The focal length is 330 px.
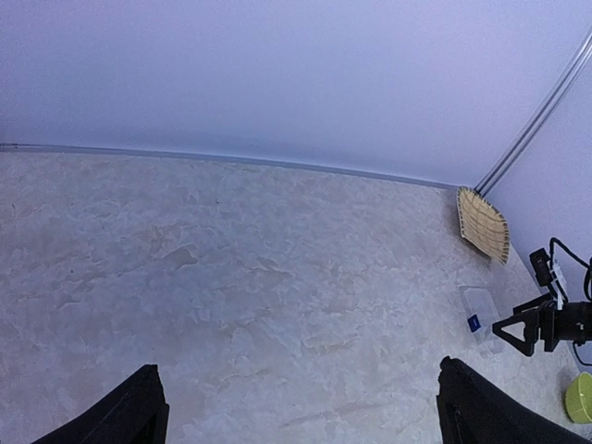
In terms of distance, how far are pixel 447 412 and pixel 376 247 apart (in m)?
0.442

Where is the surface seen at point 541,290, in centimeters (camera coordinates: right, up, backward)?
(59.8, -16.7, -63.3)

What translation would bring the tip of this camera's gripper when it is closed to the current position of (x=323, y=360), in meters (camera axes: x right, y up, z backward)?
(0.029, -0.109, -0.262)

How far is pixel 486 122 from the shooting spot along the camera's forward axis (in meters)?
0.669

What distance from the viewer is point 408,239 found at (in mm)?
566

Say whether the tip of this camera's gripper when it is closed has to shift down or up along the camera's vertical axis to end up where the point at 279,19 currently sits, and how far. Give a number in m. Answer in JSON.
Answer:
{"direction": "up", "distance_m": 0.337}

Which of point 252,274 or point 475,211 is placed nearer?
point 252,274

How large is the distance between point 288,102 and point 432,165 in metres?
0.415

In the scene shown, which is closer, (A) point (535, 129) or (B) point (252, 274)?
(B) point (252, 274)

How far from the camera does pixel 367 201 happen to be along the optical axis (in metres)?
0.597

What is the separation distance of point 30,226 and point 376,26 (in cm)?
57.3

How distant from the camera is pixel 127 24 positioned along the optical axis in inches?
13.39

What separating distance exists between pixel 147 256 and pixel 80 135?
26.7 centimetres

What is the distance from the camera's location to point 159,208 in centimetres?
41.8

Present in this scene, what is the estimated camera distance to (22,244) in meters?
0.300

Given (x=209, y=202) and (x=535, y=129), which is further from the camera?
(x=535, y=129)

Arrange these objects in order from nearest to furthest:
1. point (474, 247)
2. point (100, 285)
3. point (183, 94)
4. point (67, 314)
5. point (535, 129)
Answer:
point (67, 314)
point (100, 285)
point (183, 94)
point (474, 247)
point (535, 129)

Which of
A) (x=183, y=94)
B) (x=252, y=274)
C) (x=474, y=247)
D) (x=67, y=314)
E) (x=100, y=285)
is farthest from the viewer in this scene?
(x=474, y=247)

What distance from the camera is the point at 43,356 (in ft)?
0.783

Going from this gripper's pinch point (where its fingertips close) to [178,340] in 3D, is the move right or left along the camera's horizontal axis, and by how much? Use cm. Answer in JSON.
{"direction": "left", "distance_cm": 12.6}

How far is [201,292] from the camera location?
0.361 meters

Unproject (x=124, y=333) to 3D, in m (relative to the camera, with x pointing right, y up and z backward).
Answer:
(-0.180, -0.115, -0.295)

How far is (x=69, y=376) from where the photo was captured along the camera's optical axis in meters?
0.240

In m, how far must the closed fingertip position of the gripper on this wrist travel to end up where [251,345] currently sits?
0.265

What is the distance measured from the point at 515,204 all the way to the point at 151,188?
35.35 inches

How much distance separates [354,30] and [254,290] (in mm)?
407

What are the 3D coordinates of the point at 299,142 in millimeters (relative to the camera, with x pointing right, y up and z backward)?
(4, 146, -591)
